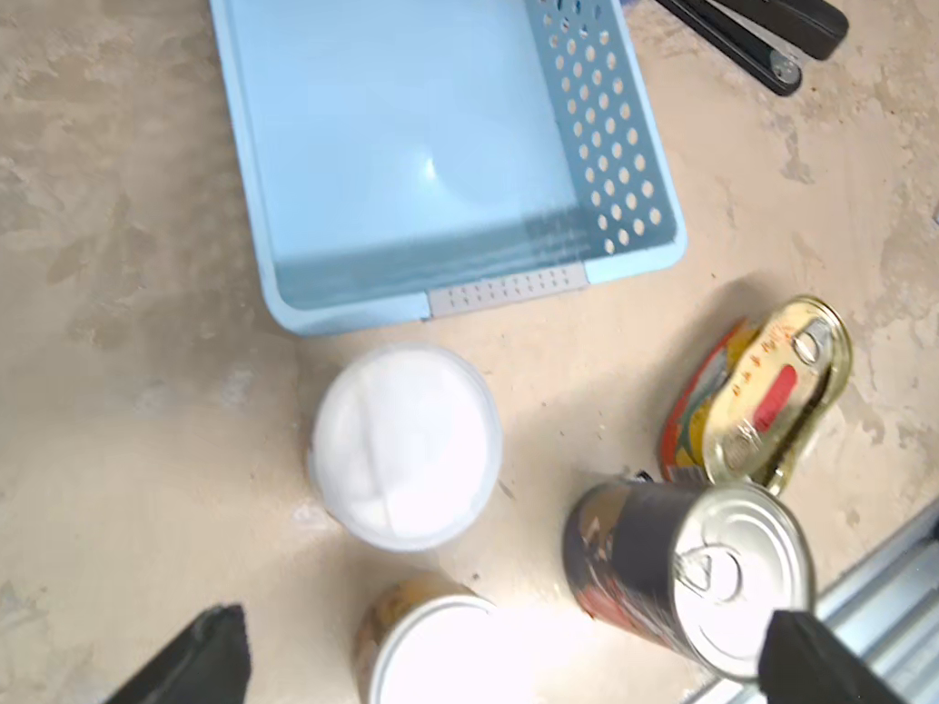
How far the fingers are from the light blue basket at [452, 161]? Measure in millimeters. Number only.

308

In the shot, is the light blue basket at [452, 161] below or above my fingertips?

above

